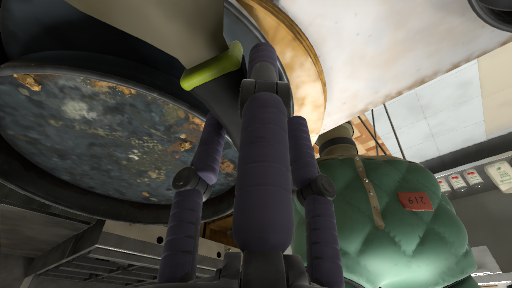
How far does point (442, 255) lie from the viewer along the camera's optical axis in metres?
0.44

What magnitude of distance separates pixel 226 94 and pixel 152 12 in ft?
0.14

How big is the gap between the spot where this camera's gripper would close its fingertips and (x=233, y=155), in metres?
0.18

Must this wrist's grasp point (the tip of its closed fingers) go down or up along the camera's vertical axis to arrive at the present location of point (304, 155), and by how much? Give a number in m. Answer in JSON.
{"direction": "down", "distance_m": 0.023}

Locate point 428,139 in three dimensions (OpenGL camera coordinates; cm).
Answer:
(128.9, 3.4, -170.5)

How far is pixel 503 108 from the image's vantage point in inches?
57.84

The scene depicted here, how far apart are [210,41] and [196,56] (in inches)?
0.40

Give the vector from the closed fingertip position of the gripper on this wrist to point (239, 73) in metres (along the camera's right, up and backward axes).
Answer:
(-0.009, 0.014, 0.029)

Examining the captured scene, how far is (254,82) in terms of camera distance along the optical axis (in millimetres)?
73

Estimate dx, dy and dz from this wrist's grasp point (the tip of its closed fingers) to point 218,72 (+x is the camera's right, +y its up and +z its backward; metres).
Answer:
(-0.018, 0.014, 0.030)

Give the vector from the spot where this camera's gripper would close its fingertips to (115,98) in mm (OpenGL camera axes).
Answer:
(-143, 29, -101)

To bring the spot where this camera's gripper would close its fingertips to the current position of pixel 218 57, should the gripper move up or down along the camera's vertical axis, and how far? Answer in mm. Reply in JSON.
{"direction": "up", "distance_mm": 21}

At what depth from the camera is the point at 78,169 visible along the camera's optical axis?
332 mm

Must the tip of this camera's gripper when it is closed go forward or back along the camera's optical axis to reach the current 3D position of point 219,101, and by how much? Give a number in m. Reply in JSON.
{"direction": "back", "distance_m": 0.019}

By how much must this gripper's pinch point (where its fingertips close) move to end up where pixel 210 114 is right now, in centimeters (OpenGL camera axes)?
(-2.9, 0.1, -1.0)

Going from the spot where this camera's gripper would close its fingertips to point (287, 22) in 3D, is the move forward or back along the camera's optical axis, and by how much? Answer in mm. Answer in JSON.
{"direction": "forward", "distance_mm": 103}

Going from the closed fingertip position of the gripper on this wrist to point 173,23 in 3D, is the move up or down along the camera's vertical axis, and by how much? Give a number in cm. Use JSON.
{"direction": "up", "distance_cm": 3.3}

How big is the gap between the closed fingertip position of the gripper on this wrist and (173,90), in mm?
106

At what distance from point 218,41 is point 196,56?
13mm

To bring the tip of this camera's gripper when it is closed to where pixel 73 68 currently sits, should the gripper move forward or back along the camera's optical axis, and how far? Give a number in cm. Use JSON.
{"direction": "forward", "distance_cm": 3.6}
